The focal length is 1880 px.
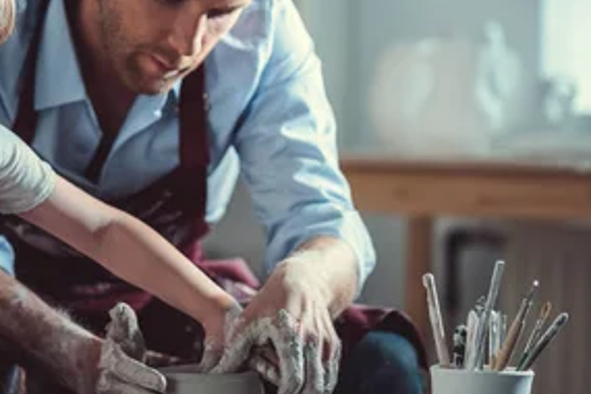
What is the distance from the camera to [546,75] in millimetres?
3662

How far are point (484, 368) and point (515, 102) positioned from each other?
6.47ft

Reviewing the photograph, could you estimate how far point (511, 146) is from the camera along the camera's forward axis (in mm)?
3522

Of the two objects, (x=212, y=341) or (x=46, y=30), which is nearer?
(x=212, y=341)

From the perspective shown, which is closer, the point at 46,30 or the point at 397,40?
the point at 46,30

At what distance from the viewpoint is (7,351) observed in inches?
77.4

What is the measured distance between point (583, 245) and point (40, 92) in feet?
5.95

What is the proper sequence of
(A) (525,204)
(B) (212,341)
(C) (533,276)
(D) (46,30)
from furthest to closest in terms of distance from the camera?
(C) (533,276) > (A) (525,204) > (D) (46,30) > (B) (212,341)

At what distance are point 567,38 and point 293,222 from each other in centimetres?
175

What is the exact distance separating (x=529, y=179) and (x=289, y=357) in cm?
151

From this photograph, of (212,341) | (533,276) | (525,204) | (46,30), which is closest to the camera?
(212,341)

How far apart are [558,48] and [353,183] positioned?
0.68 meters

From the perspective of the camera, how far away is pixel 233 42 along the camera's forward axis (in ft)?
7.22

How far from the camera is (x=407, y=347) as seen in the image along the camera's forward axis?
2.10 meters

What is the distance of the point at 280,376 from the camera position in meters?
1.76

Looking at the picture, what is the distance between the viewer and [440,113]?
3493mm

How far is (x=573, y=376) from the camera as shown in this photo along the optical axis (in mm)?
3742

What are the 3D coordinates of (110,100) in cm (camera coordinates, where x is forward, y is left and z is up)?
(219, 22, 11)

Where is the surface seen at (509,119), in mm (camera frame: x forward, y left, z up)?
(3594, -405, 148)

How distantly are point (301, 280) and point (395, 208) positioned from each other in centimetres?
138

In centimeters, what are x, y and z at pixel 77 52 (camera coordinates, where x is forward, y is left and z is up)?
(216, 25, 17)

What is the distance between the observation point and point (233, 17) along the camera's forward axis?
2030 millimetres
